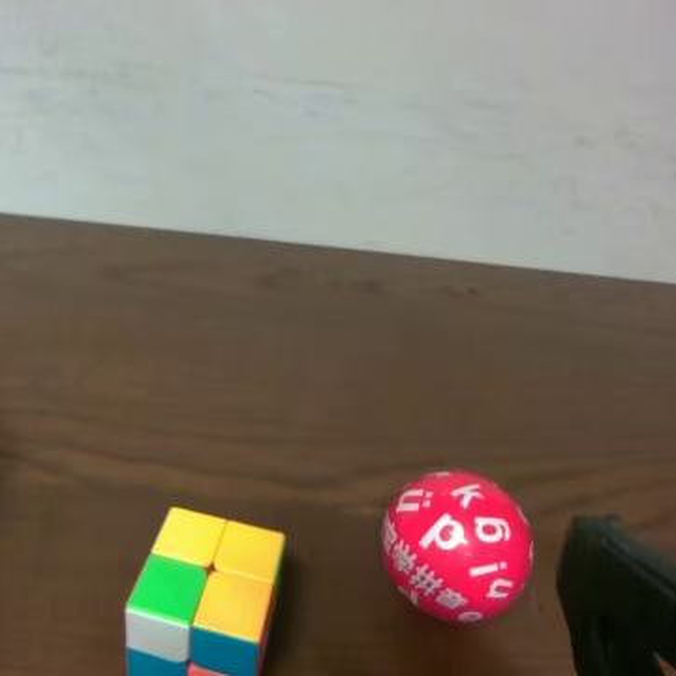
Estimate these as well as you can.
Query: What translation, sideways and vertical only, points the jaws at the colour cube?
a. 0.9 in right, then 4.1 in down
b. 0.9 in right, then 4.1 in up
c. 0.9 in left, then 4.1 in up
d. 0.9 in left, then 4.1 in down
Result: d
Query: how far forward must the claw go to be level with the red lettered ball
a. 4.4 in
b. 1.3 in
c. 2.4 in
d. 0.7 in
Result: a
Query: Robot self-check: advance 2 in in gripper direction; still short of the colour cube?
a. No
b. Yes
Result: b
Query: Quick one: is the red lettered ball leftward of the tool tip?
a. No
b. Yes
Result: a
